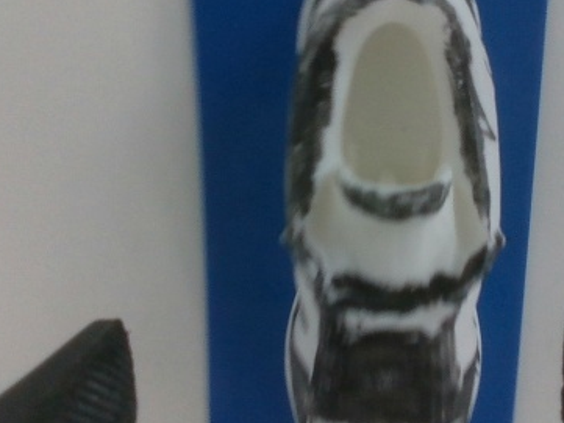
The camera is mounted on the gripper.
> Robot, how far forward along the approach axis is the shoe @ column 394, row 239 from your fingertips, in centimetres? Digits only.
2.8
